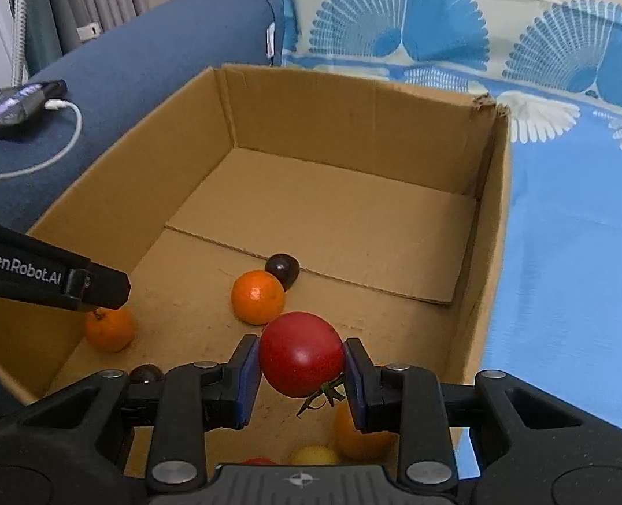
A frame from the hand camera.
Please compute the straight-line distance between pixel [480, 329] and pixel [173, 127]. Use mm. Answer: About 307 mm apart.
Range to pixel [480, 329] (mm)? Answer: About 180 mm from the camera.
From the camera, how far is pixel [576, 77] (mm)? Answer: Approximately 496 mm.
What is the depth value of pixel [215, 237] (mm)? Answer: It's roughly 374 mm from the lens.
